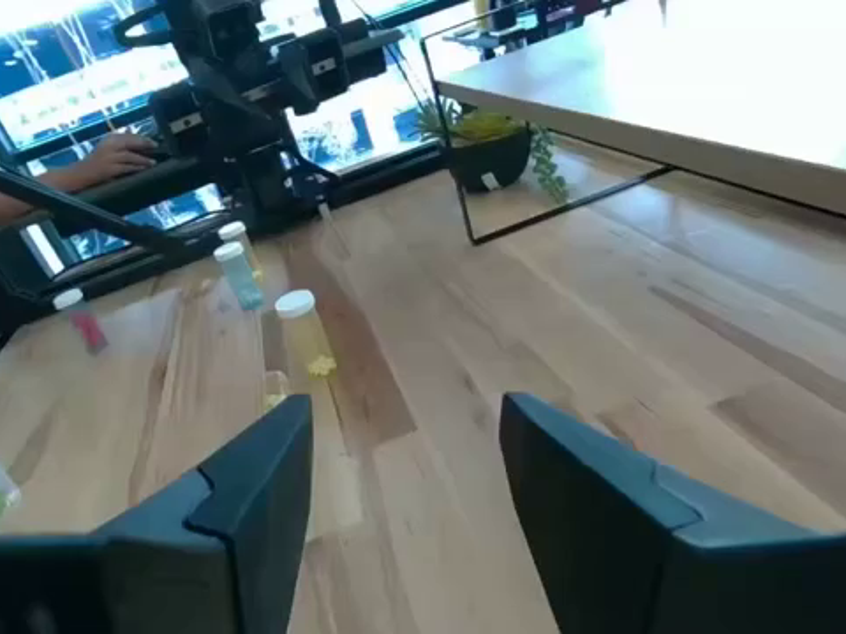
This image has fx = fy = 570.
the blue bottle near 231,252 horizontal offset from tool tip ... left by 0.133 m
gripper advance needed to reach the blue bottle near 231,252 ... 0.422 m
